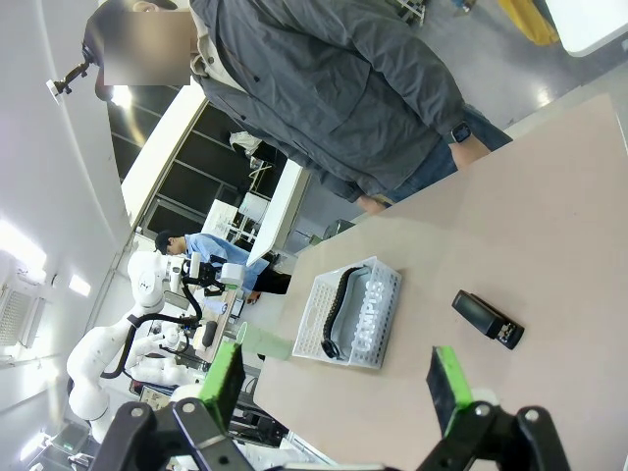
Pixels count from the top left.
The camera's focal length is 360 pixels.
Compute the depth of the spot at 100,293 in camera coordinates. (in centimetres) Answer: approximately 440.1cm
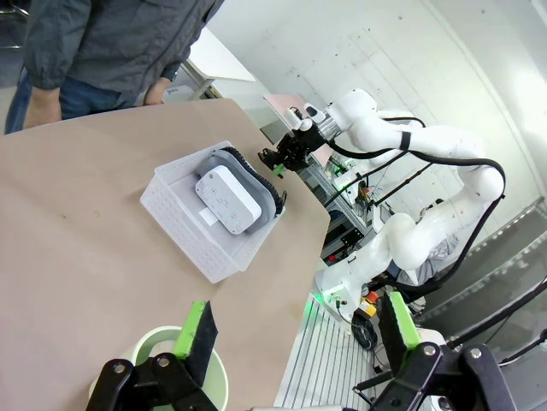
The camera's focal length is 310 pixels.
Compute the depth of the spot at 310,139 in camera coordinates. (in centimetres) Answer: approximately 83.8cm
